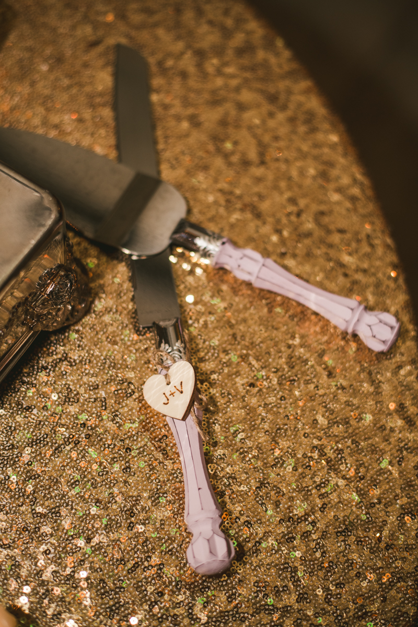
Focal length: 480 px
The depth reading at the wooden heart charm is 0.22m.
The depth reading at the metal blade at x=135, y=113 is 0.31m.
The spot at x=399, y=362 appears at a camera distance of 0.28m.
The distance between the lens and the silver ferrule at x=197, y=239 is 0.26m.
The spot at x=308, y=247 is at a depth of 0.30m.
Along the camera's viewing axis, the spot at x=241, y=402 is 0.26m out.
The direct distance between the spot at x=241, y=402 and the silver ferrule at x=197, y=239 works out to 0.09m.
